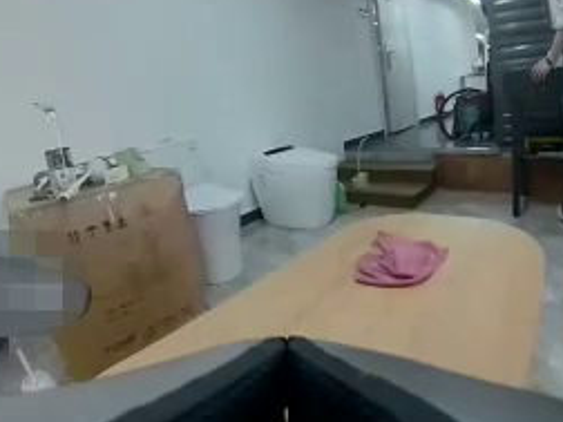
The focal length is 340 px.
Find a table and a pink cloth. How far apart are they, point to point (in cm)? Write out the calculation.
Table: at (434, 293), depth ≈ 52.5 cm
Pink cloth: at (398, 257), depth ≈ 62.9 cm
Difference across the image ≈ 5.0 cm
Depth difference = 62.9 − 52.5 = 10.4 cm
Total distance = √(difference across the image² + depth difference²) = √(5.0² + 10.4²) = 11.5 cm
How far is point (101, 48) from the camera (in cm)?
159.6
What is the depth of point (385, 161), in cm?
272.5
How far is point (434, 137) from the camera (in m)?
3.263
